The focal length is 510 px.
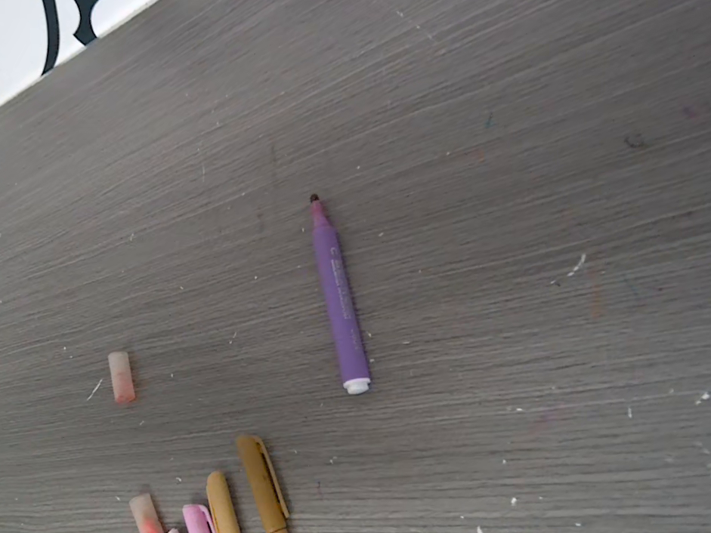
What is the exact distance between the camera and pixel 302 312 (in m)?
0.328

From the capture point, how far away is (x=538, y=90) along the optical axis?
1.040ft

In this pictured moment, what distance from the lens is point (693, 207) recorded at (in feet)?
0.901

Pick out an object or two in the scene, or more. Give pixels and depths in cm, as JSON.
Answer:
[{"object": "table", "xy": [644, 149], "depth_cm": 29.0}]

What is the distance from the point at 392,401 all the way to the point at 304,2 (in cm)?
28.3

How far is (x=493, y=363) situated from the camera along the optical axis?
0.281 metres

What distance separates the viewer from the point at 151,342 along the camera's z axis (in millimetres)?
369

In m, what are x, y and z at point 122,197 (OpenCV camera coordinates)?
(-0.207, -0.058, 0.426)

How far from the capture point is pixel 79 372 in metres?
0.389

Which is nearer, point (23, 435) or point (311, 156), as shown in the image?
point (311, 156)

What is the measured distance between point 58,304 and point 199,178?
179 mm

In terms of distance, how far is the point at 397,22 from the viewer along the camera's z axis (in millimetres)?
364

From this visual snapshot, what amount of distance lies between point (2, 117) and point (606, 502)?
25.75 inches

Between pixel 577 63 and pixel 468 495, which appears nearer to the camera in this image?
pixel 468 495

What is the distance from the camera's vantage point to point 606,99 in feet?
0.993

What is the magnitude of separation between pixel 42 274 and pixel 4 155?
175 millimetres

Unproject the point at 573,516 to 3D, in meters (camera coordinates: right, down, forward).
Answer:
(0.097, 0.109, 0.250)

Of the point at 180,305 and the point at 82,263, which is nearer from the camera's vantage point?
the point at 180,305
